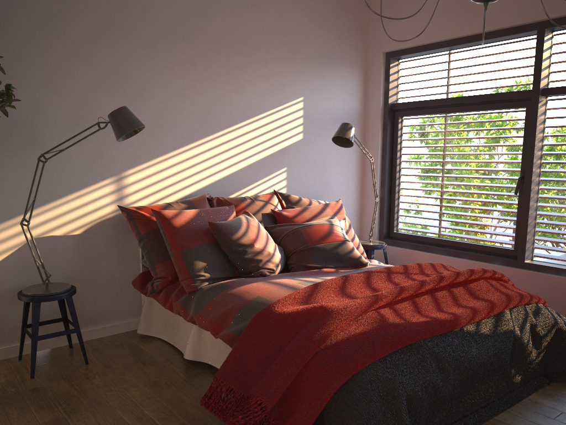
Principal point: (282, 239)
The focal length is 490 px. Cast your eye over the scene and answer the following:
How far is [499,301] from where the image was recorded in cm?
281

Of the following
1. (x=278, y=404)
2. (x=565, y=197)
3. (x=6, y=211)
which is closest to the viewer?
(x=278, y=404)

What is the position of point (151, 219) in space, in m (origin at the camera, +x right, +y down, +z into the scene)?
(-0.91, -0.14, 3.40)

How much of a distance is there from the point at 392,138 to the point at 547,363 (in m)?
2.80

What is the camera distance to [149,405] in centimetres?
262

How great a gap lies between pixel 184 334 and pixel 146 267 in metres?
0.67

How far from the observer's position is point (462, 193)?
4545 millimetres

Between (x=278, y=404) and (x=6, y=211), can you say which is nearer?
(x=278, y=404)

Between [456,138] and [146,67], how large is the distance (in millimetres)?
2796

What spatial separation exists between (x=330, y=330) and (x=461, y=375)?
703mm

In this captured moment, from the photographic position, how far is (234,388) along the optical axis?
2.28m

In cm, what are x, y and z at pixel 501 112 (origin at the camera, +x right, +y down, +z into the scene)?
(187, -108, 419)

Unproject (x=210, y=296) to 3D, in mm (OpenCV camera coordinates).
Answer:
(-447, 353, 3011)

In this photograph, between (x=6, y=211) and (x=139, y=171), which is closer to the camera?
(x=6, y=211)

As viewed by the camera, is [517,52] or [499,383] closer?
[499,383]

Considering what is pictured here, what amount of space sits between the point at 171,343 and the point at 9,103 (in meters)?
1.82

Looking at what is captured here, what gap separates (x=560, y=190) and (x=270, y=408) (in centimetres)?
313

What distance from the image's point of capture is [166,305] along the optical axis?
10.6 ft

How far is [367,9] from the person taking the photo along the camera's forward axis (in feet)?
16.1

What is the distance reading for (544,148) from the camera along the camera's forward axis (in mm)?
3948

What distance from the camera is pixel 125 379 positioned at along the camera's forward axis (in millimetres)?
2921

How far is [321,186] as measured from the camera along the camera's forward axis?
4836 millimetres

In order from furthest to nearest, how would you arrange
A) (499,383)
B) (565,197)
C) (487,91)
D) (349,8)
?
(349,8) > (487,91) > (565,197) > (499,383)
